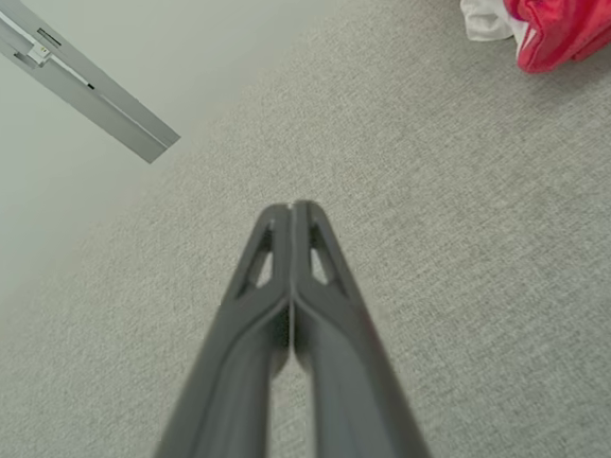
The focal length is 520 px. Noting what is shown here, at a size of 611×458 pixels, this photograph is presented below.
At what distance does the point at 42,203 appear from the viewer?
85.5cm

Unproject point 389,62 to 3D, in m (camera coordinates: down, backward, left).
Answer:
(-0.097, -0.302, -0.050)

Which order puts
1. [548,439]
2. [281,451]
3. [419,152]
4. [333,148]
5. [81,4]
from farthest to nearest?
[81,4] → [333,148] → [419,152] → [281,451] → [548,439]

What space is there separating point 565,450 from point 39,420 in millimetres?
303

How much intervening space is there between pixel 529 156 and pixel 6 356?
42.2cm

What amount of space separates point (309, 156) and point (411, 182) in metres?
0.079

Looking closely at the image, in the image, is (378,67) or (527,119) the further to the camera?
(378,67)

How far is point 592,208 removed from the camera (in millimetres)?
183

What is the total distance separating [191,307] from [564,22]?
0.723 ft

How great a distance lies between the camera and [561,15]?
0.184m

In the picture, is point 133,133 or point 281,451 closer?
point 281,451

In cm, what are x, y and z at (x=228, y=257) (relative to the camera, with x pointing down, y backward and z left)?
(1.6, -29.4, 4.3)

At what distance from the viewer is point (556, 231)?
0.186 metres

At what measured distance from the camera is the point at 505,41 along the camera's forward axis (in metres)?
0.249

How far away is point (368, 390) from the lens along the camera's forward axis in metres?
0.067

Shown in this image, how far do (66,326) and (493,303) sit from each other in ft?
1.027

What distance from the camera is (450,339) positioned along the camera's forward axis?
0.624ft

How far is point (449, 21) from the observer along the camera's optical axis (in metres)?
0.287

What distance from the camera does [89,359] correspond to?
1.087ft

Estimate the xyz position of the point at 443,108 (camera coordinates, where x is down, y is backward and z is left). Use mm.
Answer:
(-57, -250, -66)

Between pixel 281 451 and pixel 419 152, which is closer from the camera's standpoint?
pixel 281 451

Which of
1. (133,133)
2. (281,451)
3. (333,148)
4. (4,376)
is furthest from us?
(133,133)

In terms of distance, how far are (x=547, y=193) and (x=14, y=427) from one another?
35.2 centimetres
